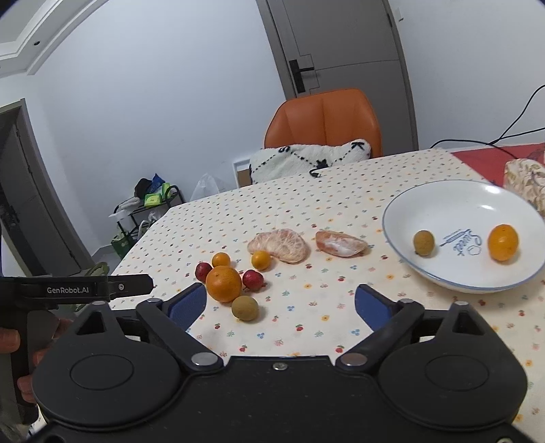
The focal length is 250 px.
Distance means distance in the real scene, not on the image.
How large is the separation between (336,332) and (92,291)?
0.207m

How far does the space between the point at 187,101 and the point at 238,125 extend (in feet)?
1.412

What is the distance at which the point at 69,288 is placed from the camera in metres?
0.136

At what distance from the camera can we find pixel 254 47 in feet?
4.556

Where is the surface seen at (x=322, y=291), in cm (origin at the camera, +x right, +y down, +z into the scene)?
(4.4, 6.8, 25.6)

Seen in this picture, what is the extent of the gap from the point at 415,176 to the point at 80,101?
2.545 metres

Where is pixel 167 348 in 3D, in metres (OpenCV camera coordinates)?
(-0.031, 0.034, 0.060)

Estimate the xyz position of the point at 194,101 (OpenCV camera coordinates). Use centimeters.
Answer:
(-61.1, -88.2, 159.5)

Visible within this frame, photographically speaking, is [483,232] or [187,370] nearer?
[187,370]

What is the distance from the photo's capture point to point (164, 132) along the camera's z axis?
1.710 metres

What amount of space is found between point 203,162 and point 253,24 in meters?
1.089

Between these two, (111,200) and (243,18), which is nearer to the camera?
(243,18)

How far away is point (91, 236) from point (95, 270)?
1.308 ft

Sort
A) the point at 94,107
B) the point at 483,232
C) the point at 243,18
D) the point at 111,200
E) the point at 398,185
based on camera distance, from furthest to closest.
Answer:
1. the point at 111,200
2. the point at 94,107
3. the point at 243,18
4. the point at 398,185
5. the point at 483,232

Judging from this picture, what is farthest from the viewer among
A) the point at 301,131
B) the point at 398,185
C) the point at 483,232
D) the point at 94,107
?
the point at 94,107

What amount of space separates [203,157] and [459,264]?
184.6 cm

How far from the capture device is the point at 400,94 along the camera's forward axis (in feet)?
4.792

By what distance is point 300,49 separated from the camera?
4.505 ft

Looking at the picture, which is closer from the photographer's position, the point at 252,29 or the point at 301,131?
the point at 301,131

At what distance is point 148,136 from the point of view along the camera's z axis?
1.725 metres

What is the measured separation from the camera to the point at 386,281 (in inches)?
9.44

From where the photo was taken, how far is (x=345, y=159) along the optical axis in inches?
32.60

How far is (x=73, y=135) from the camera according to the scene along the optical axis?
1705mm
